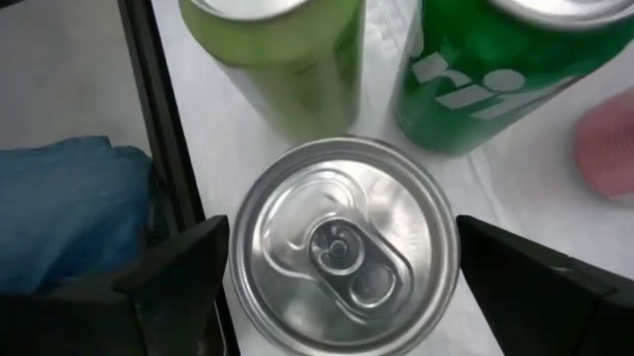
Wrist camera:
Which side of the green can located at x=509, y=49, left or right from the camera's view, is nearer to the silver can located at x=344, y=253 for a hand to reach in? left
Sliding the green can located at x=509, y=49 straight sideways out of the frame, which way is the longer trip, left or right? left
